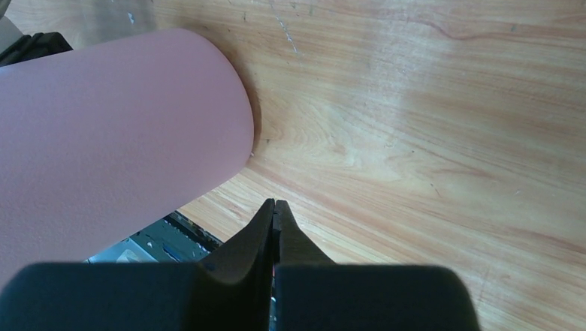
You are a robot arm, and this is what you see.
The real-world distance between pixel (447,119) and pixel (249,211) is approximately 198 mm.
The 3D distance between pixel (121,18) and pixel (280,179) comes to 213 mm.
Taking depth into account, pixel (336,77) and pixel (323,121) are 31 mm apart.
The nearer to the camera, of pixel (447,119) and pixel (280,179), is pixel (447,119).
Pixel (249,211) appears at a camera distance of 305 mm.
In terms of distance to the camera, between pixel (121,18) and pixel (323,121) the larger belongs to pixel (121,18).
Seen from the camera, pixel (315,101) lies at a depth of 204 mm.
